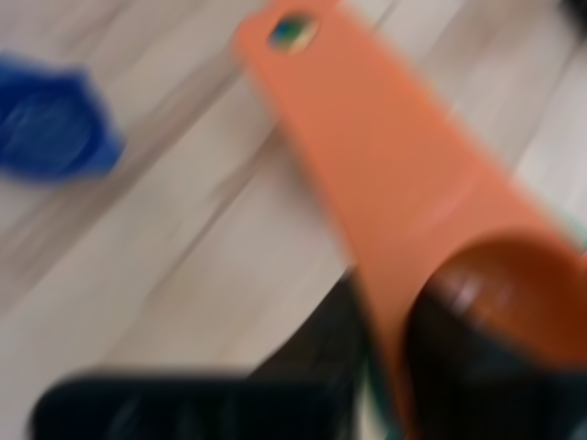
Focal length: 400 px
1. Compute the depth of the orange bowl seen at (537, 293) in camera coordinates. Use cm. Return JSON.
{"answer_cm": 10}
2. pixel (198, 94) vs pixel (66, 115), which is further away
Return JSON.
{"answer": "pixel (198, 94)"}
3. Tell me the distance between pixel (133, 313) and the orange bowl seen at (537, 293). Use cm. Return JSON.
{"answer_cm": 19}
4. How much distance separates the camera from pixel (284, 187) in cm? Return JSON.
{"answer_cm": 26}
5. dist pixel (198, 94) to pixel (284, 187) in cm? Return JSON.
{"answer_cm": 8}
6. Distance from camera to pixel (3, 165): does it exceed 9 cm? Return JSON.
{"answer": true}
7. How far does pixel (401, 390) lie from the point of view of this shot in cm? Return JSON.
{"answer_cm": 8}
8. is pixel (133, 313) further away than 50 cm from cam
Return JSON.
{"answer": false}
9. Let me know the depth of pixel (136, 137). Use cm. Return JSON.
{"answer_cm": 23}
